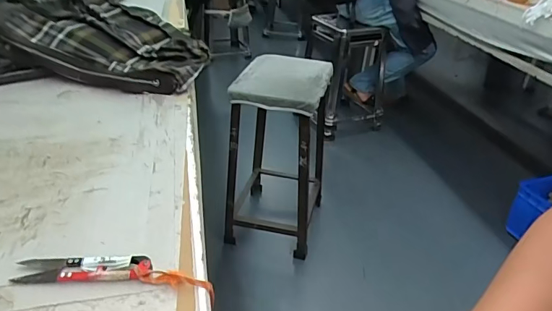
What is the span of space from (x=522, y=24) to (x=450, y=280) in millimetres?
905

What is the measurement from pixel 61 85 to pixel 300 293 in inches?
37.13

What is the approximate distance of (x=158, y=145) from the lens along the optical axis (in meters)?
0.499

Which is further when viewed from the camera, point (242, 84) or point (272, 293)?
point (272, 293)

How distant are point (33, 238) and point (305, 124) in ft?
2.627

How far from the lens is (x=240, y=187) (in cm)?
152.4

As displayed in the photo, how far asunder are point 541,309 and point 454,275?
4.727 feet

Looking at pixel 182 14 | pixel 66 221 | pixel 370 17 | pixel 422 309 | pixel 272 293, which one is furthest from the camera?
pixel 370 17

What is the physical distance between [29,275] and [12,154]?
21.0cm

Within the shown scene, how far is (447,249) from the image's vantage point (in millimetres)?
1646

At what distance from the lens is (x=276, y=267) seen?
1.290 metres

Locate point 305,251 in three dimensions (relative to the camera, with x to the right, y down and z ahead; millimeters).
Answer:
(92, 301, 1308)

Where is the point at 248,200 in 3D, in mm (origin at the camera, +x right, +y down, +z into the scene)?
(-102, 169, 1561)

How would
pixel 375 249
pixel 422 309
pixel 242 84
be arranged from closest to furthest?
1. pixel 242 84
2. pixel 422 309
3. pixel 375 249

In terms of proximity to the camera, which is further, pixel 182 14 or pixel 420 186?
pixel 420 186

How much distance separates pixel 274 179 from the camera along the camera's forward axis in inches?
61.03

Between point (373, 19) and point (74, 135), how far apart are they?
153.9 cm

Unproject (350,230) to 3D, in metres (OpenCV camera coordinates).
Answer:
(0.286, 0.286, 1.593)

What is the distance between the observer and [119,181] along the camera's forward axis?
434 millimetres

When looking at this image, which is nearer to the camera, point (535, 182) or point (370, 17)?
point (535, 182)

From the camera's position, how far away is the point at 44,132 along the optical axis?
0.525 m

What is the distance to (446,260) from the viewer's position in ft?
5.280

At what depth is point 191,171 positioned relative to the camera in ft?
1.490
